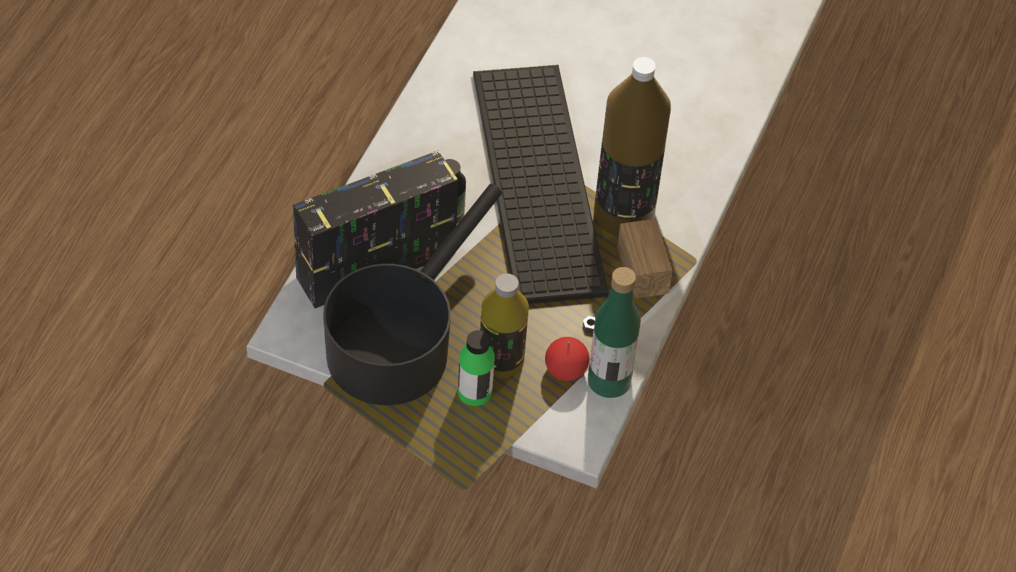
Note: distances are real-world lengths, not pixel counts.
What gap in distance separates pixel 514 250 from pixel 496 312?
0.761ft

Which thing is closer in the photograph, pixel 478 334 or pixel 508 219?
pixel 478 334

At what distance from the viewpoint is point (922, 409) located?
4042mm

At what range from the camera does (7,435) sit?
3.92 metres

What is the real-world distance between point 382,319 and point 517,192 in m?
0.29

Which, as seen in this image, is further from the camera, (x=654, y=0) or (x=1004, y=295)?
(x=1004, y=295)

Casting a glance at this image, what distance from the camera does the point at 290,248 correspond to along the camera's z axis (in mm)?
4196

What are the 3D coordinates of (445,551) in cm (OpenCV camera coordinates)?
(-10.3, 44.2, 382.3)

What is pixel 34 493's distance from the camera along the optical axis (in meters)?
3.85

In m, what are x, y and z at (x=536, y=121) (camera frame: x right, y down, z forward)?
(0.042, -0.242, 3.383)

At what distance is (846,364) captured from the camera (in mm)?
4094

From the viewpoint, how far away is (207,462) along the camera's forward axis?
3908 mm

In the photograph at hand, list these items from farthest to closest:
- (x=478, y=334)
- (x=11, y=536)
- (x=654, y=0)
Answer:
(x=11, y=536), (x=654, y=0), (x=478, y=334)

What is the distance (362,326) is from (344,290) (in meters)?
0.07

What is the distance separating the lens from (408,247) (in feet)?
10.43

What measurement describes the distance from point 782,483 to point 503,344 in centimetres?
103.2

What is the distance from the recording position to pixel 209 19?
4.54 m
